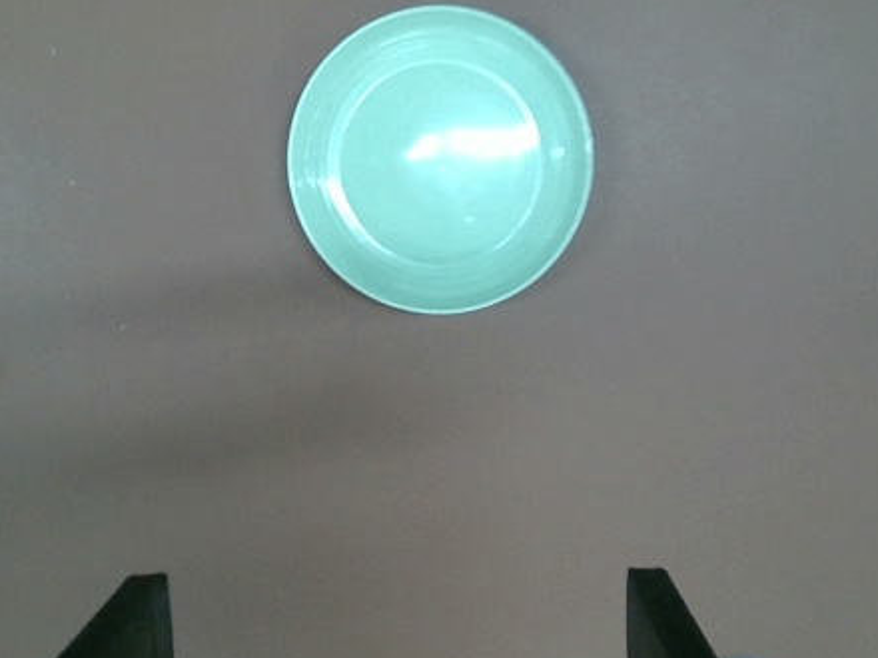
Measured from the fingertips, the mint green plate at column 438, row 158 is 15 inches away.
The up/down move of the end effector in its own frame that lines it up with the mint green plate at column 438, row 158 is 4 inches up.
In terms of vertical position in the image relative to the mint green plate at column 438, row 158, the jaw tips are further down.
